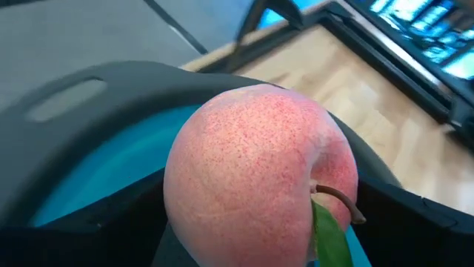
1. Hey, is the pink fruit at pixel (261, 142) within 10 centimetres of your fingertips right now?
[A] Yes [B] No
A
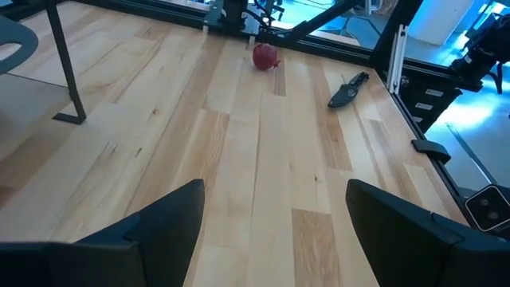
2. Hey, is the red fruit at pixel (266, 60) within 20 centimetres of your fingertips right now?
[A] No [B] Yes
A
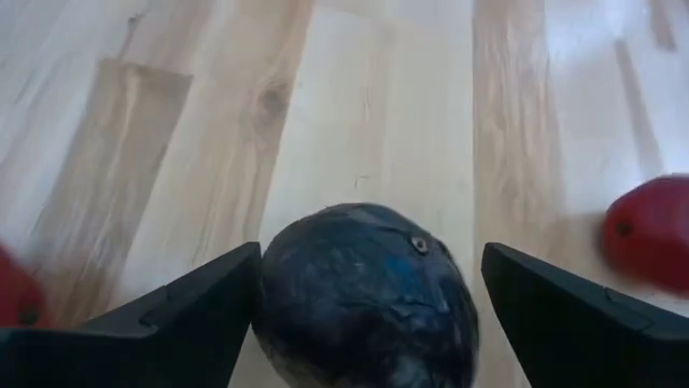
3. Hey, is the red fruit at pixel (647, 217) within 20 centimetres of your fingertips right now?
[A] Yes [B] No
A
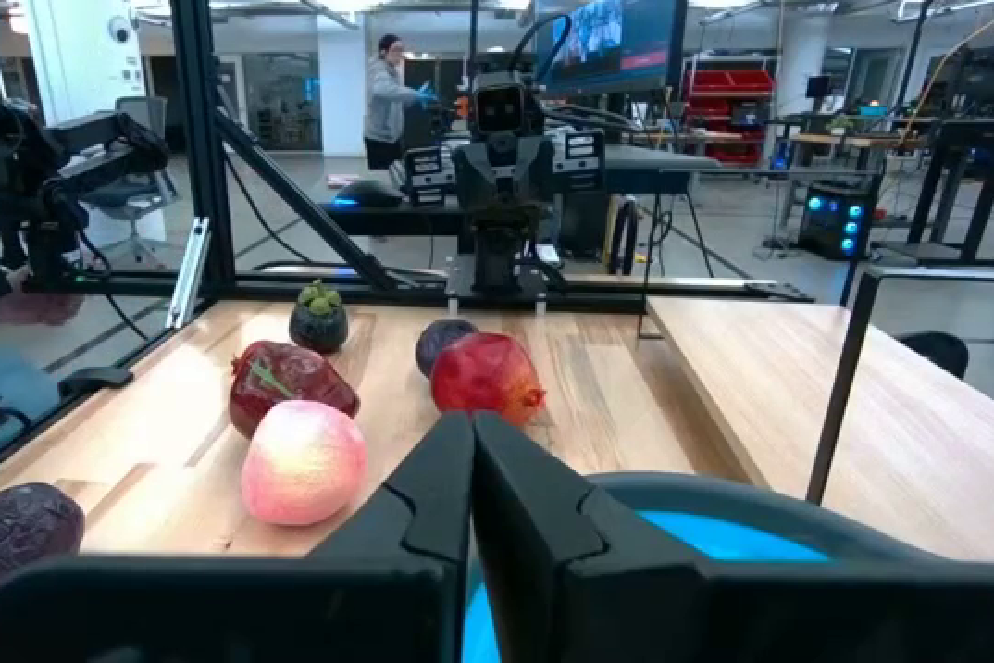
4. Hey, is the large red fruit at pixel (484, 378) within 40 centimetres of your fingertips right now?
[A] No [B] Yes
B
